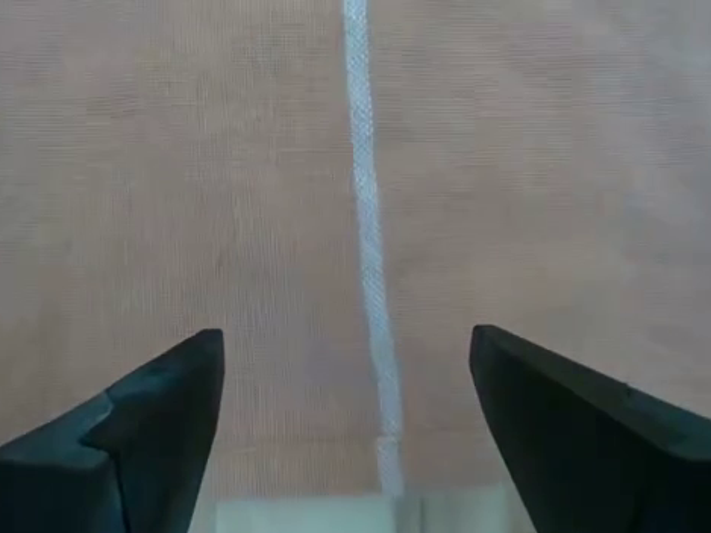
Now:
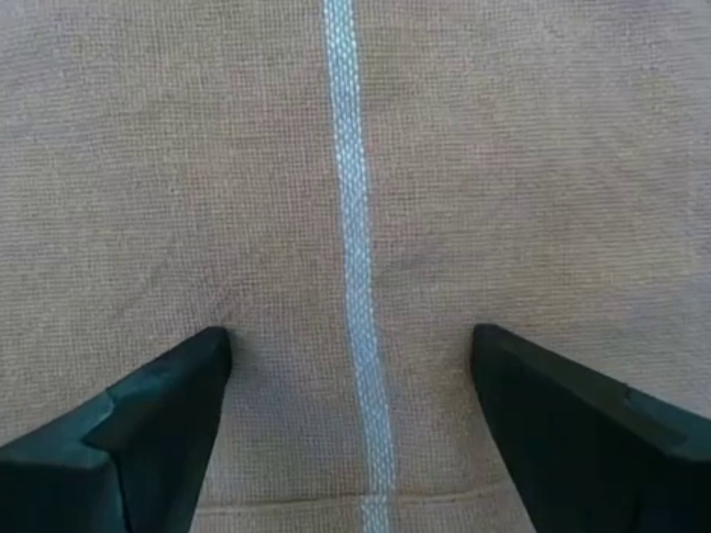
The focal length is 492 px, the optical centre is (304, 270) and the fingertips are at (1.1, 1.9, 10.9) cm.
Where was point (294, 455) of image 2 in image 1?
[313, 404]
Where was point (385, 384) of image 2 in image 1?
[396, 350]
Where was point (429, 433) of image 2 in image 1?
[435, 387]
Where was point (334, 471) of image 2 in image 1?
[349, 417]
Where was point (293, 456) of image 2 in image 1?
[312, 406]
